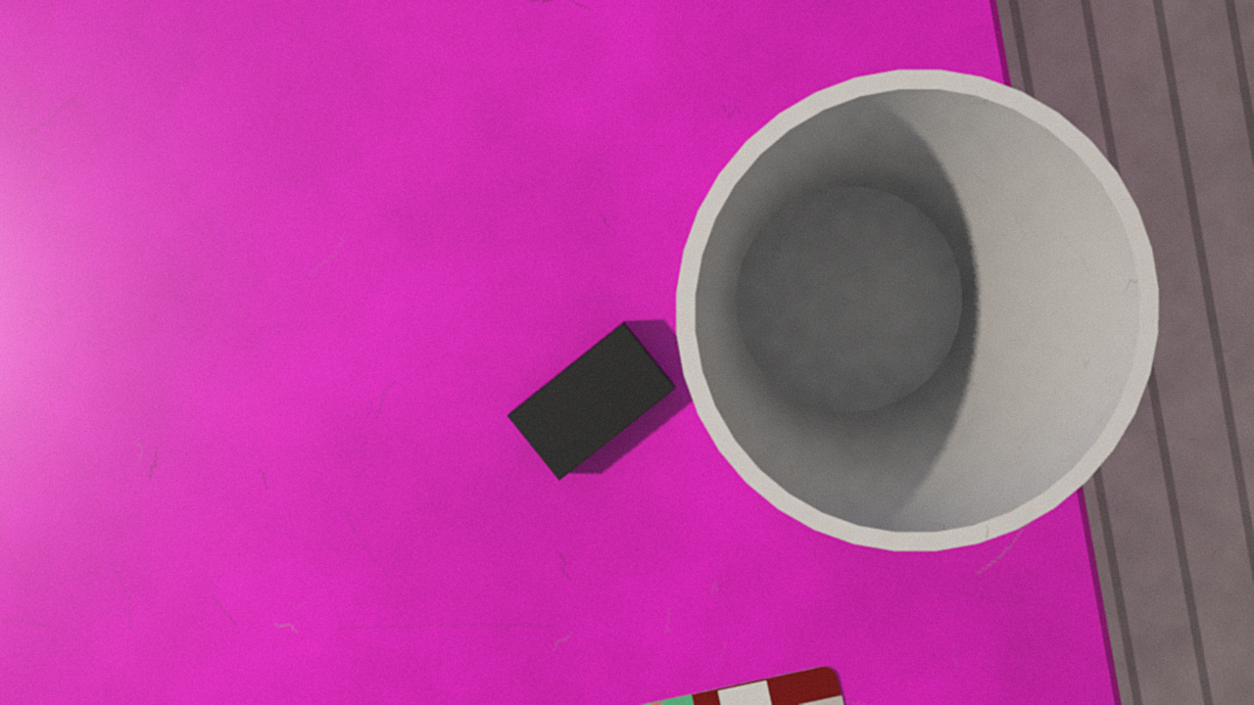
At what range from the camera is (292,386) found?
1.151ft

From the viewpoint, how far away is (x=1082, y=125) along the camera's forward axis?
3.239ft

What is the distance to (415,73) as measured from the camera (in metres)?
0.347

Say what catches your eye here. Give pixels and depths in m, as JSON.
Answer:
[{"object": "block", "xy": [591, 400], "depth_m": 0.338}]

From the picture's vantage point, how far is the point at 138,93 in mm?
347

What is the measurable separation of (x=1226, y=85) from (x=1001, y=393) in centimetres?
75.8

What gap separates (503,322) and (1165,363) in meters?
0.737

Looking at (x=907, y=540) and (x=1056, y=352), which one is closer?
(x=907, y=540)

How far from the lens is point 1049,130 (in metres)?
0.258

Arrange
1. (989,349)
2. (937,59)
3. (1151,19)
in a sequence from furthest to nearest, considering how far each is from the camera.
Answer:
(1151,19) → (937,59) → (989,349)

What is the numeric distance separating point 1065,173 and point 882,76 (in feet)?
0.118

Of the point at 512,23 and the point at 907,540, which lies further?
the point at 512,23

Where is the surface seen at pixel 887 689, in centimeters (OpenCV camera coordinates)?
(5.6, 7.3, 35.3)

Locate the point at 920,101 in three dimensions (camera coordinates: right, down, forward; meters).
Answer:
(0.048, -0.041, 0.266)

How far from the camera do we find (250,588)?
353 millimetres

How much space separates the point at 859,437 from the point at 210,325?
14.0cm

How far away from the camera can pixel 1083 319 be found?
0.924 feet

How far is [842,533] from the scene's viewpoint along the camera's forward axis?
26.2 cm
